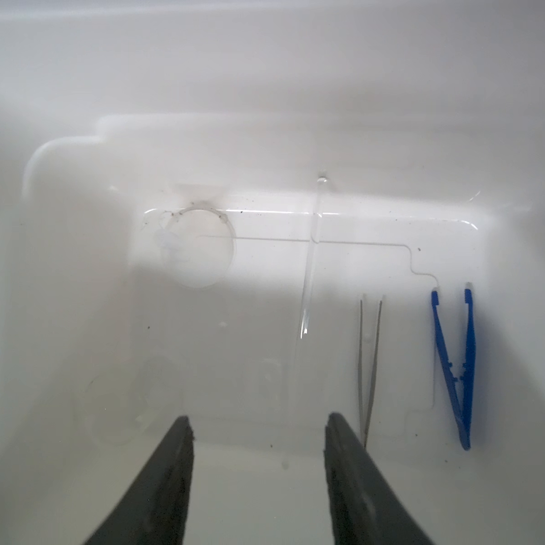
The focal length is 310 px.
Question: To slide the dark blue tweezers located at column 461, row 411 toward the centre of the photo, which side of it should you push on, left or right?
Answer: right

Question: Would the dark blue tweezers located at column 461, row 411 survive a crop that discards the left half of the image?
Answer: yes

